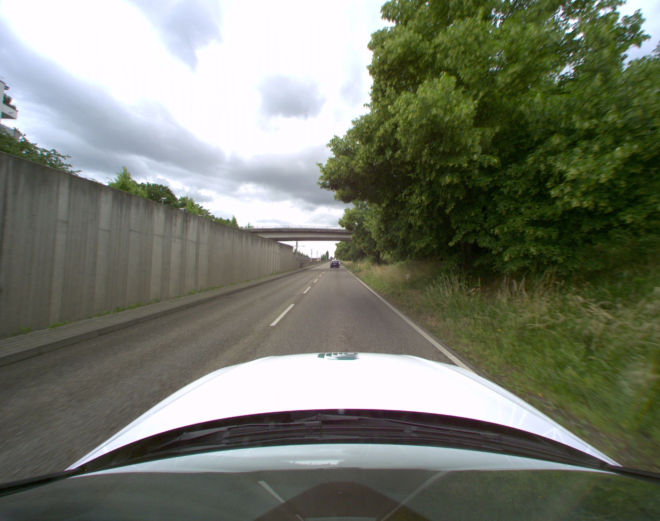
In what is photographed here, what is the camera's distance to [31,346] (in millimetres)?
4123

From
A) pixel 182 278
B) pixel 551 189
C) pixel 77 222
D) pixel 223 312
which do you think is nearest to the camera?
pixel 551 189

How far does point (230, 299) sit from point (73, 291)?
493cm

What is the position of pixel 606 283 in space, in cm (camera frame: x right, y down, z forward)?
(516, 45, 469)

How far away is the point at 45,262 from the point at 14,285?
655 mm

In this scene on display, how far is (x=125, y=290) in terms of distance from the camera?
7080 mm

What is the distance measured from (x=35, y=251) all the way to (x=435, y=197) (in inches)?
347

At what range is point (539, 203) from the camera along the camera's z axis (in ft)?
17.2

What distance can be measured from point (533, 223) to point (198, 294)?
1130 centimetres

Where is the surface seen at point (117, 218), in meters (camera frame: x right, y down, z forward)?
(-5.94, -1.09, 6.77)

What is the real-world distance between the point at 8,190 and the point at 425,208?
8647 mm

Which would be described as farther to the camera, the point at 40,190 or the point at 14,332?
the point at 40,190

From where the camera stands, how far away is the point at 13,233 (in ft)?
15.0

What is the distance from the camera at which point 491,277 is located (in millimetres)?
8373

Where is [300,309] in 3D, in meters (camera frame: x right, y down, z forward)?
(-1.09, 1.57, 7.77)

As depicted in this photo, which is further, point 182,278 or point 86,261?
point 182,278

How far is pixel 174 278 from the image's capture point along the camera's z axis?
9239 mm

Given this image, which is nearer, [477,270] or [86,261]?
[86,261]

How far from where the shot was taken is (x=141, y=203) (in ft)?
25.0

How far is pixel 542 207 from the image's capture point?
5.01m

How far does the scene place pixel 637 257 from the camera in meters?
4.92

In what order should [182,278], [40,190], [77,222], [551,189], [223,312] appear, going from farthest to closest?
1. [182,278]
2. [223,312]
3. [77,222]
4. [40,190]
5. [551,189]

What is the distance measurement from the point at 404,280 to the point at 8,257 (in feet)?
34.7
